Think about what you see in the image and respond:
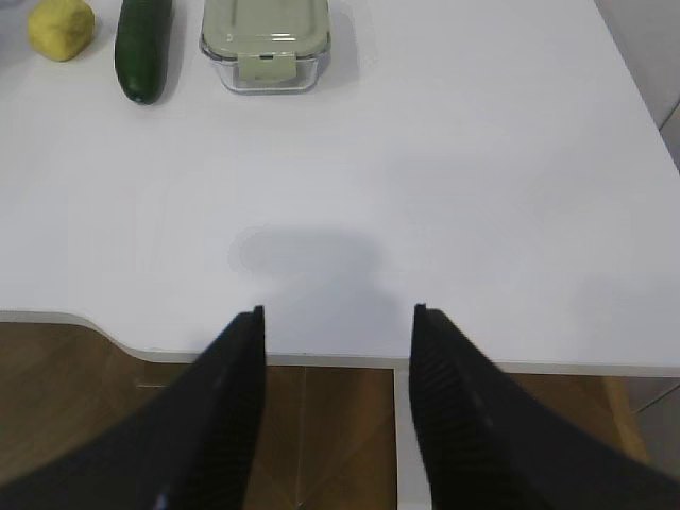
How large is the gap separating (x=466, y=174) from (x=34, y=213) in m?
0.33

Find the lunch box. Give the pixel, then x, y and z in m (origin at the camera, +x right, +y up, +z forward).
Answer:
[264, 44], at (-0.062, 0.152, 0.414)

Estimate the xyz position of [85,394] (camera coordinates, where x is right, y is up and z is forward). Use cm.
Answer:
(-52.2, -32.2, 106.8)

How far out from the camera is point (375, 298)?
350 mm

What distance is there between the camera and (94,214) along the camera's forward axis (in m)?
0.38

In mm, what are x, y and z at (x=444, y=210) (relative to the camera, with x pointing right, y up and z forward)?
(77, 19, 394)

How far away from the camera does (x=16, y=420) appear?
1036 mm

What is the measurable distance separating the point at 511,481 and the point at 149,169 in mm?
394

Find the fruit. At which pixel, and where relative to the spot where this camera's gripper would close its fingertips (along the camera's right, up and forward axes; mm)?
(60,26), offset (-243, 207, 332)

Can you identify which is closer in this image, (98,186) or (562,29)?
(98,186)

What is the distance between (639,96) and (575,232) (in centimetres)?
18.3

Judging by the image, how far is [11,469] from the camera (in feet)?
3.23

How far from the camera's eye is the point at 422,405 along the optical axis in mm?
111

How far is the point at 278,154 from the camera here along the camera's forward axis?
0.42m

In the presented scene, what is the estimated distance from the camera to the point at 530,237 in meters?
0.38

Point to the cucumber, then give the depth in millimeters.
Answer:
[143,45], 446 millimeters

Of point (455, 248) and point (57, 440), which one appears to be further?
point (57, 440)

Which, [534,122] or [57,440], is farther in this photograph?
[57,440]

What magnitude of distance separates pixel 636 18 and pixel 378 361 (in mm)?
457

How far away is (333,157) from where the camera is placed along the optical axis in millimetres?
421
